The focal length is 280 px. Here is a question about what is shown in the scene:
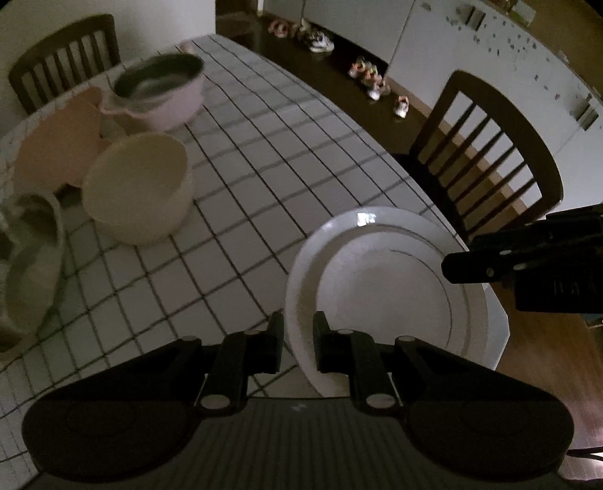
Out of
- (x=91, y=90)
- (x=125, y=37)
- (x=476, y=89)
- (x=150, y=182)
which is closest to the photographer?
(x=150, y=182)

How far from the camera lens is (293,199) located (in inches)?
12.00

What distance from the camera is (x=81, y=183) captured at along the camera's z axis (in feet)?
0.82

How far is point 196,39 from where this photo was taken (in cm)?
45.9

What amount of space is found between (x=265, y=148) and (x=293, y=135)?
1.77 inches

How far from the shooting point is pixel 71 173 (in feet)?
0.83

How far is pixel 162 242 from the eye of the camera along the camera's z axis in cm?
26.2

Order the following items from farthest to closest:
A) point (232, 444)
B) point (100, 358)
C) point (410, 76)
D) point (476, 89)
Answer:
point (410, 76), point (476, 89), point (100, 358), point (232, 444)

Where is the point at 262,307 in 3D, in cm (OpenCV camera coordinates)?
(-3.3, 5.1, 25.0)

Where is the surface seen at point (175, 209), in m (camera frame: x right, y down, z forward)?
(-0.111, -0.037, 0.235)

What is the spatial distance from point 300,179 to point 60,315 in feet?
1.02

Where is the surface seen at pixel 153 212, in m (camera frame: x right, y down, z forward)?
(-0.119, -0.032, 0.209)

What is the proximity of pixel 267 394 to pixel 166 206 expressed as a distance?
181 millimetres

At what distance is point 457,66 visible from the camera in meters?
1.27

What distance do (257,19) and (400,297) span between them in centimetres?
316.6

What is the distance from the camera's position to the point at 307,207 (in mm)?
304

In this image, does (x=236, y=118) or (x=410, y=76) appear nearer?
(x=236, y=118)

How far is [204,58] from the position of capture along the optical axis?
42.2 cm

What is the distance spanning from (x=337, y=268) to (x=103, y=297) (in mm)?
230

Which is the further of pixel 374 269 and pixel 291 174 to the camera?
pixel 291 174

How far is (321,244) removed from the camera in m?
0.25

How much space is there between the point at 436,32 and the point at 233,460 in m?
2.04

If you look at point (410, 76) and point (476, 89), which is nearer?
point (476, 89)
